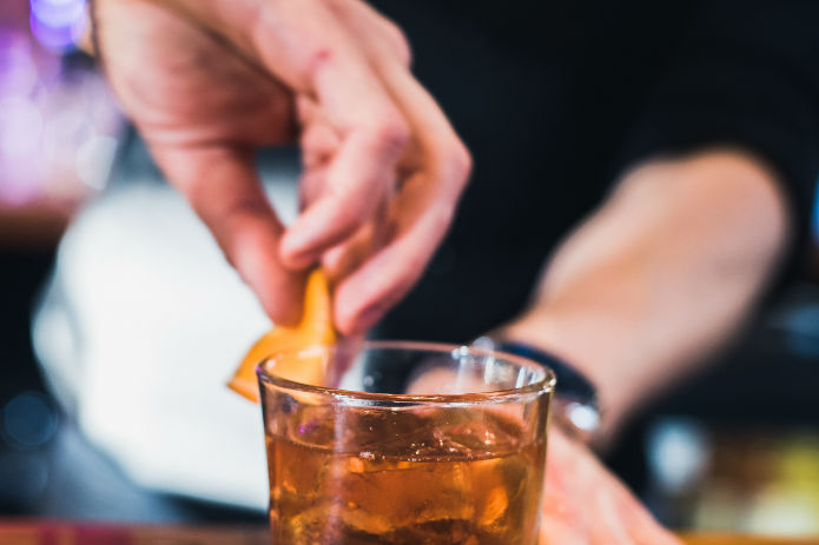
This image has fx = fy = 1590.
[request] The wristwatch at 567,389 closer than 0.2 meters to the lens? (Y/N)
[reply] N
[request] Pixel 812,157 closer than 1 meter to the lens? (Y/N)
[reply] Y
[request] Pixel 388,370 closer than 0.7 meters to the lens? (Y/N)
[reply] Y
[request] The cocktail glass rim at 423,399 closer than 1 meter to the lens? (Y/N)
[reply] Y
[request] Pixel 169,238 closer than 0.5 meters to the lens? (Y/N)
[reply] N
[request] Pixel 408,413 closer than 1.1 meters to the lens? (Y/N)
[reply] Y
